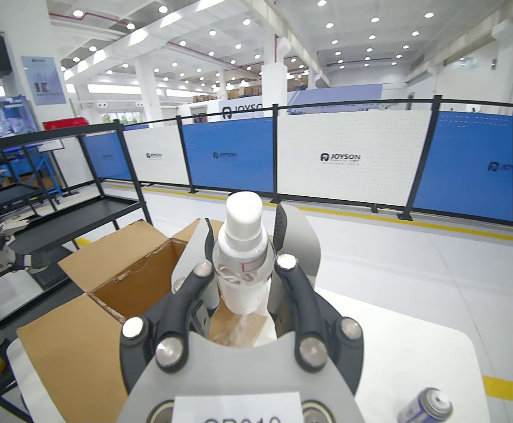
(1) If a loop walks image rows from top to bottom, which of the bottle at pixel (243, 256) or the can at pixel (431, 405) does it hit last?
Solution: The can.
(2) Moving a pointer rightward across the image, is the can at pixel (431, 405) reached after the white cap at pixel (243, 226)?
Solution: Yes.
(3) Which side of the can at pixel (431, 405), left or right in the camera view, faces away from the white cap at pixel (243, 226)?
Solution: Right.
